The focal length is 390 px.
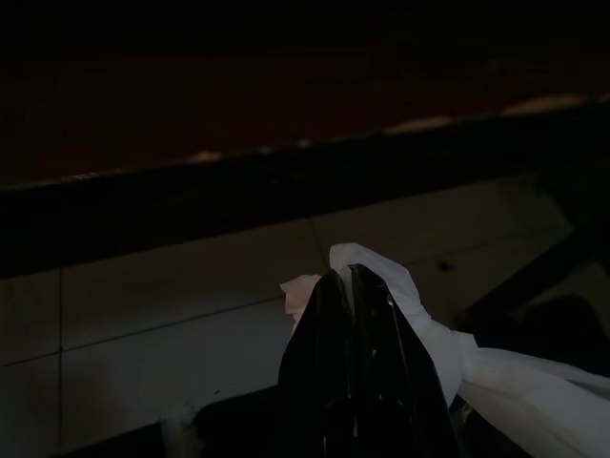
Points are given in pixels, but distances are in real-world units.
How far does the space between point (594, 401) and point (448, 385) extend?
0.115ft

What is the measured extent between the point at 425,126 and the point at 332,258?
6.0cm

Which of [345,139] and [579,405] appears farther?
[345,139]

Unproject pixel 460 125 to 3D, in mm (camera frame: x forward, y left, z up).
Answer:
(146, -57, 39)

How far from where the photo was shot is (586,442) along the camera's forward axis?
9.5 cm

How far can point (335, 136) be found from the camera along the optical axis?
130mm

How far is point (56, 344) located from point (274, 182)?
0.801m

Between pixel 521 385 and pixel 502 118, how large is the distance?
3.92 inches

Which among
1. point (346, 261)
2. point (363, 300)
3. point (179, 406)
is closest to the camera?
point (363, 300)

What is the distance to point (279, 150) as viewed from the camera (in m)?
0.124

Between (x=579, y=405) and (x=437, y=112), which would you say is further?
(x=437, y=112)

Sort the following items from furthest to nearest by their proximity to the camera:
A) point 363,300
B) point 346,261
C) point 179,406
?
point 179,406 → point 346,261 → point 363,300

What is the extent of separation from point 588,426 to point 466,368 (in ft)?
0.097

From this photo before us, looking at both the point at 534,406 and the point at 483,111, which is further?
the point at 483,111

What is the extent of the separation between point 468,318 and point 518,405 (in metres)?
0.818

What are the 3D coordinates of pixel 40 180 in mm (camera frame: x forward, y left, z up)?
(106, 74, 13)

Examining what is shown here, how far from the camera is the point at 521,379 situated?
0.101 m

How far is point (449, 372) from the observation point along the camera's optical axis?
10.4 centimetres

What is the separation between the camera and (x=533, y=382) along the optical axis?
100 mm

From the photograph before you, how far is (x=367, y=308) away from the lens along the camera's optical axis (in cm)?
8.5

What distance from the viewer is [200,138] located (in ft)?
0.395

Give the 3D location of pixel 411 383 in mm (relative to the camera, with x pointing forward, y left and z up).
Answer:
(69, -18, -28)

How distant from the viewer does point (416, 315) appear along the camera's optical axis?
0.113 metres
